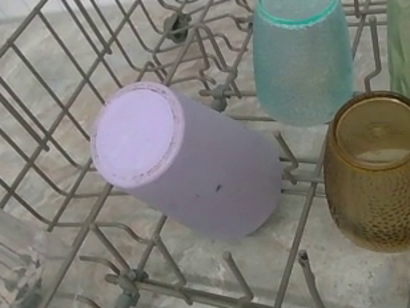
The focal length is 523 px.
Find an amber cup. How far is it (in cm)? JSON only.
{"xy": [385, 168], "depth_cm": 25.9}
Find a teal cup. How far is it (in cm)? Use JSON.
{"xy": [301, 44], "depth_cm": 33.8}
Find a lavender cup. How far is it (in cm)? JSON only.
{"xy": [194, 160], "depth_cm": 28.4}
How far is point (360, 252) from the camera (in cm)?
36.3
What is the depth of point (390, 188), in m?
0.26
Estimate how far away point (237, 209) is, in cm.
33.6
